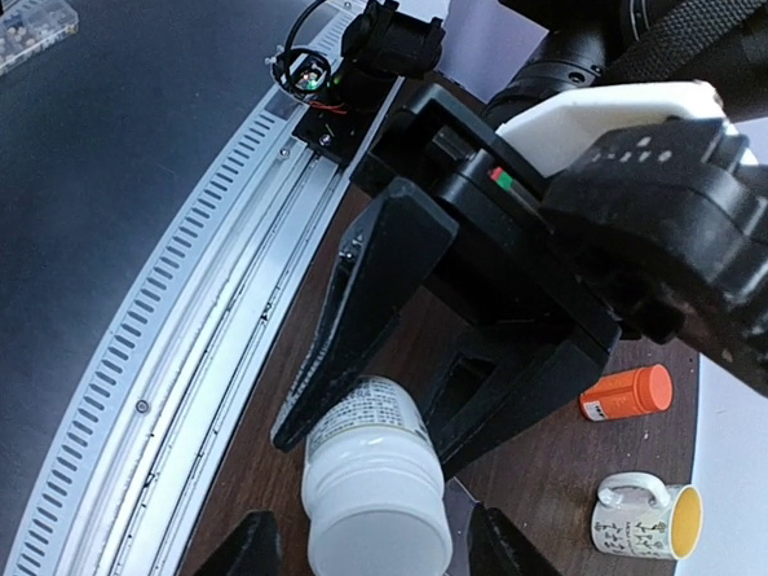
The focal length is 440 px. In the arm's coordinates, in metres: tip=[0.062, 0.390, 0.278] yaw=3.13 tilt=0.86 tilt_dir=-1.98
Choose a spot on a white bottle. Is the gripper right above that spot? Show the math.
White bottle: pixel (374, 478)
Spot straight below the gripper: (374, 532)
Offset right in the picture ≈ -0.007 m
Offset up in the picture ≈ 0.014 m
Picture right, in the arm's axes = (cos(yaw), sin(yaw)) = (cos(3.13), sin(3.13)) = (-1.000, 0.012)
Picture up, in the arm's axes = (-sin(yaw), cos(yaw)) = (-0.012, -1.000)
Move = offset right × picture right + offset up × picture up = -0.007 × (-1.000, 0.012) + 0.014 × (-0.012, -1.000) = (0.007, -0.014) m
Goal = tip + move = (0.062, 0.390) + (0.007, -0.014) = (0.069, 0.376) m
Length of the move = √(0.007² + (-0.014)²) = 0.016 m
Lined up (within 0.02 m)? 0.016 < 0.02, so yes
